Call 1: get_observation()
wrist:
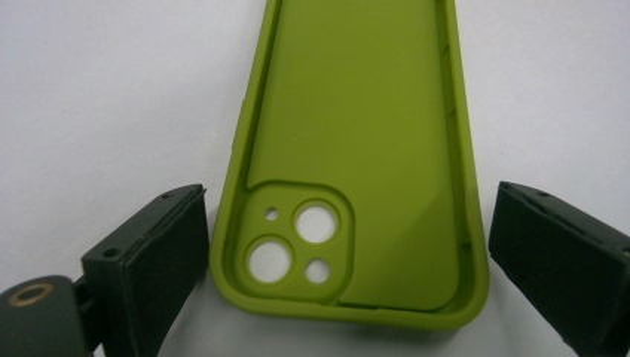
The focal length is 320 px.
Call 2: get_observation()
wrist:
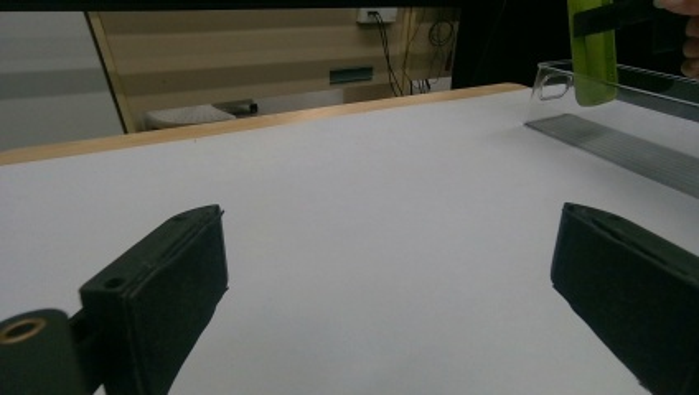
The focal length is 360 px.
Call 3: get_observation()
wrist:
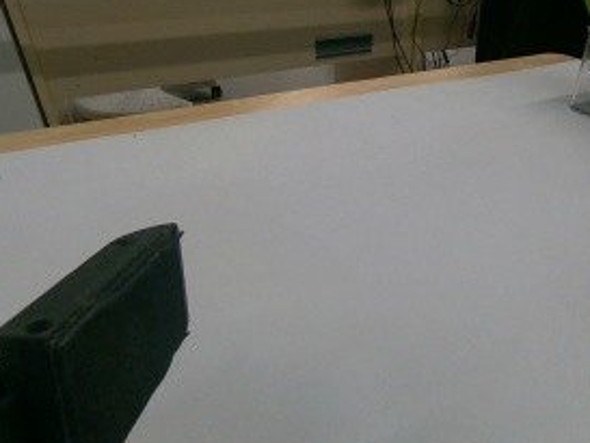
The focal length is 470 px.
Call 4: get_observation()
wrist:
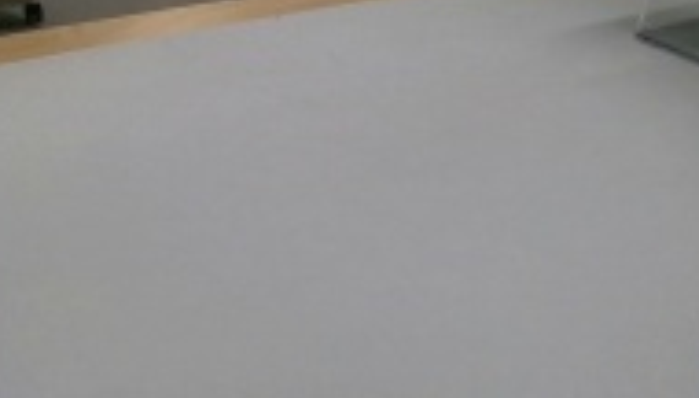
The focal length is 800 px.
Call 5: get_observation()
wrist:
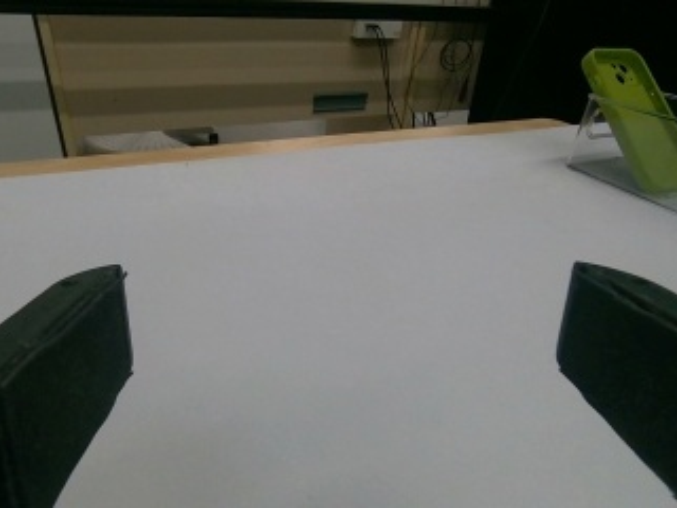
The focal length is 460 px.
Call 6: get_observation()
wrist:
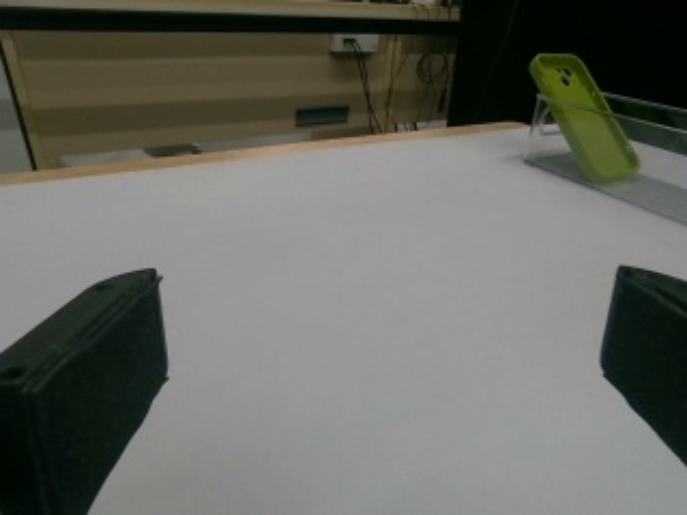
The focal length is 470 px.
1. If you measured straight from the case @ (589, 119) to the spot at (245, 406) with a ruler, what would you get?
about 42.6 cm
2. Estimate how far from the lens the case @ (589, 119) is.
about 45.2 cm
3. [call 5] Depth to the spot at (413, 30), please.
about 161.7 cm
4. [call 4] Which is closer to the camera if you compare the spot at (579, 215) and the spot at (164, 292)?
the spot at (164, 292)
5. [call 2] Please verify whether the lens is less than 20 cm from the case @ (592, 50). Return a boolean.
false
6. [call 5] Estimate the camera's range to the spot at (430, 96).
about 179.2 cm
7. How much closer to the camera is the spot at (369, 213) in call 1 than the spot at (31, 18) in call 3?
111.3 cm
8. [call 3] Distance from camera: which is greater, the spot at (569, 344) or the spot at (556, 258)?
the spot at (556, 258)
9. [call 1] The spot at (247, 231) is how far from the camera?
about 10.1 cm
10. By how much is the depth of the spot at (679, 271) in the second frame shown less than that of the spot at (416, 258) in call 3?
18.0 cm
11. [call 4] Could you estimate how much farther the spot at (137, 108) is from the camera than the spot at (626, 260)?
about 7.3 cm
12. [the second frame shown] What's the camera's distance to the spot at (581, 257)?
about 8.4 cm
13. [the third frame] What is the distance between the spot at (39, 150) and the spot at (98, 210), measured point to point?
about 11.3 cm
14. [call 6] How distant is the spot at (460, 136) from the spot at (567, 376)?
about 44.6 cm
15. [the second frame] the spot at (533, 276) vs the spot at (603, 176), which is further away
the spot at (603, 176)
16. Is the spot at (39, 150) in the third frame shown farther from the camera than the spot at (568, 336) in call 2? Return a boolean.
true
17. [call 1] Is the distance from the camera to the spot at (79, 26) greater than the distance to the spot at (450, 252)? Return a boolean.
true
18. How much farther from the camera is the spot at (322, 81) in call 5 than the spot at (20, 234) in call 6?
125.2 cm
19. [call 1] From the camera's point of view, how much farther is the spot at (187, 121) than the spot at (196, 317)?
about 2.4 cm
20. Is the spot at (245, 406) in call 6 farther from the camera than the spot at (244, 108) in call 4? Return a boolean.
false
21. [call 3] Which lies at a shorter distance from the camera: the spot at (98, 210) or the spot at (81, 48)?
the spot at (98, 210)
